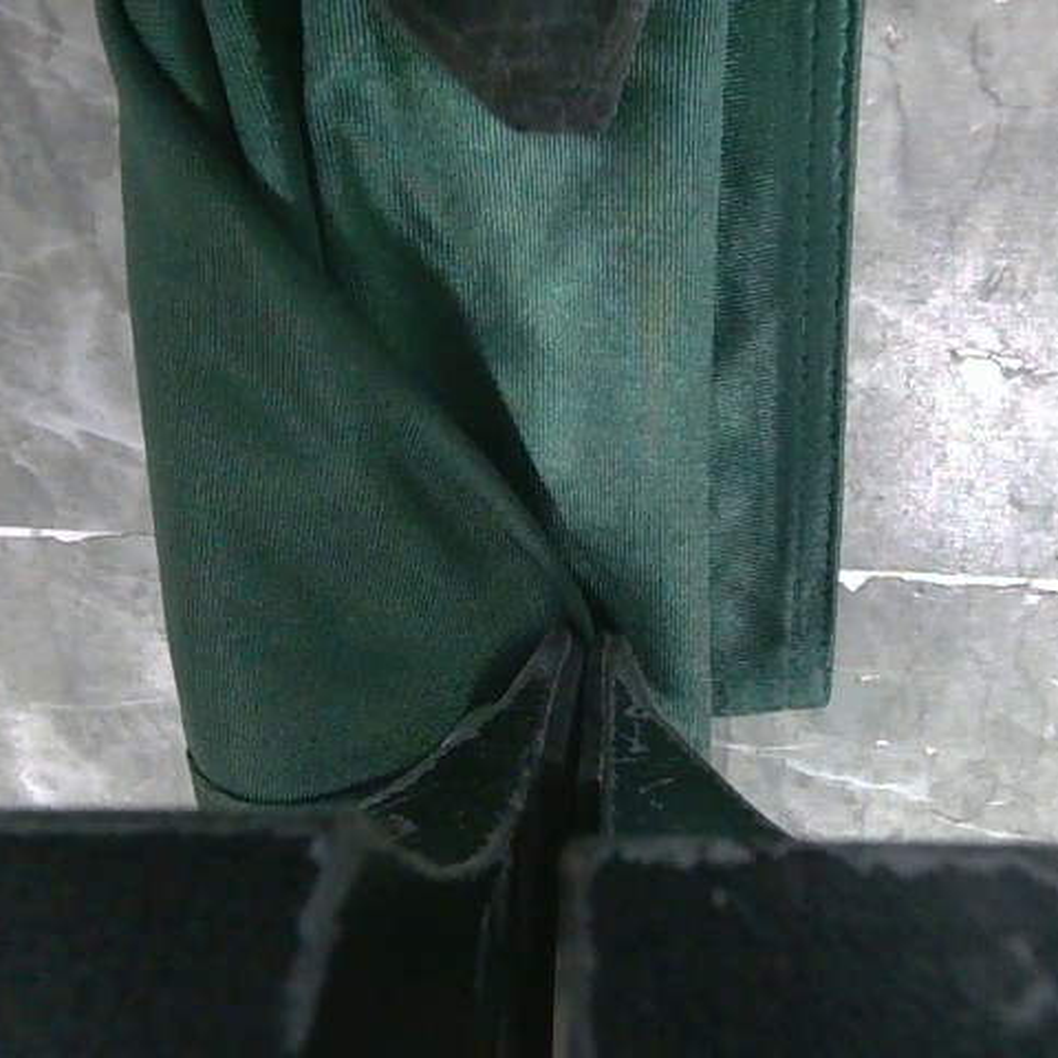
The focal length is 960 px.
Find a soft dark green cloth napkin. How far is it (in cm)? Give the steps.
Position in the image: (492, 329)
Edge pixels: (142, 402), (840, 402)
Apparent size = 840 − 142 = 698 px
Actual size ≈ 10.2 cm
Depth = focal length × actual size / apparent size = 960 × 10.2 / 698 = 14.0 cm
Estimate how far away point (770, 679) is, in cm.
15.9
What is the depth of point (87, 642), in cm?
15.7
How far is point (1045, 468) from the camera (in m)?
0.148
